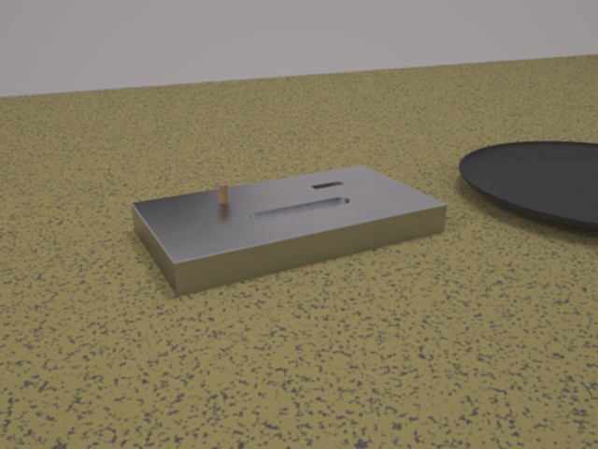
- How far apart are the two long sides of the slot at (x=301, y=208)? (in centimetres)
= 0.9
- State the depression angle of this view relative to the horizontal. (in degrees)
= 23
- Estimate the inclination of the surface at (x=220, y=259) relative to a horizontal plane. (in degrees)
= 90
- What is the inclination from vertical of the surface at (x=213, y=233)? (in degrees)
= 90
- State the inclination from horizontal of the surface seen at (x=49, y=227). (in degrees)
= 0
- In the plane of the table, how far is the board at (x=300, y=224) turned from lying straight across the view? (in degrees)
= 28
